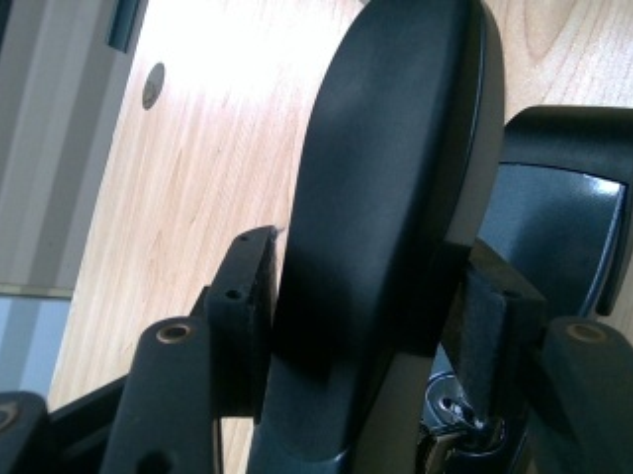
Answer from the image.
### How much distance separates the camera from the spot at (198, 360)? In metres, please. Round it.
The camera is 0.06m from the spot at (198, 360).

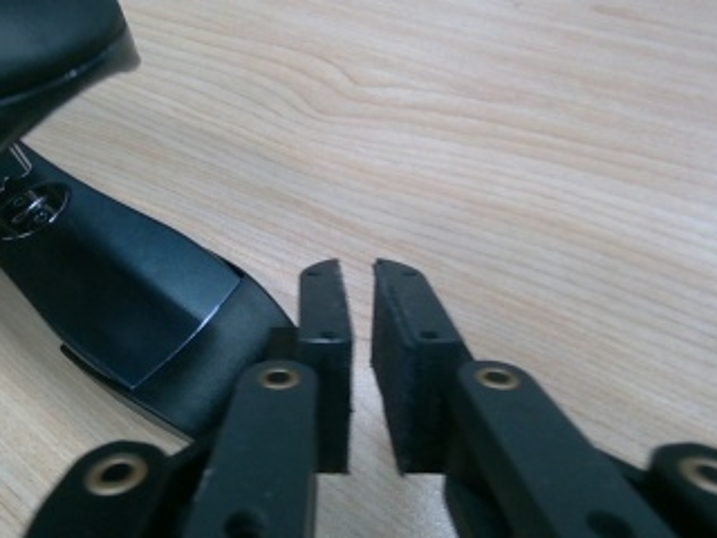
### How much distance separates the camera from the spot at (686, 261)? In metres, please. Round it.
The camera is 0.16m from the spot at (686, 261).

